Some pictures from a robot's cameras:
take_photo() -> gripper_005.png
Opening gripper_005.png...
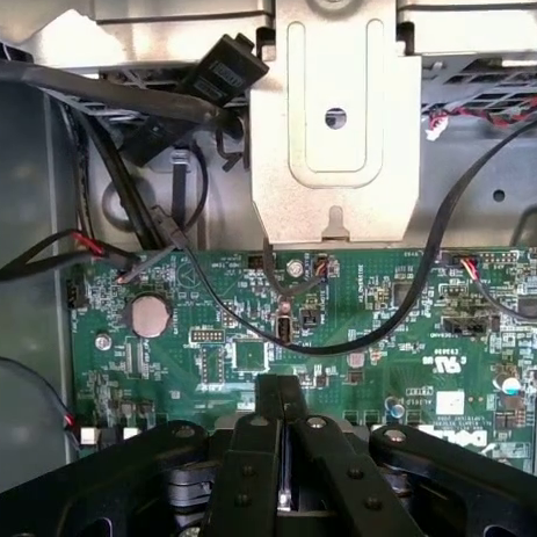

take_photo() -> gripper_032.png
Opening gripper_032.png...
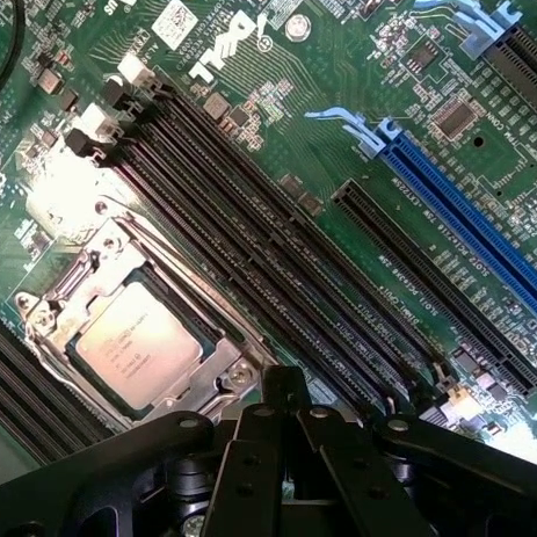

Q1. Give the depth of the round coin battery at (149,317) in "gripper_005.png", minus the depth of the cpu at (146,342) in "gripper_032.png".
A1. 4.5 cm.

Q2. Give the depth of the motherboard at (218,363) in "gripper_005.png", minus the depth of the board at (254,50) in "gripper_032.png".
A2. 7.5 cm.

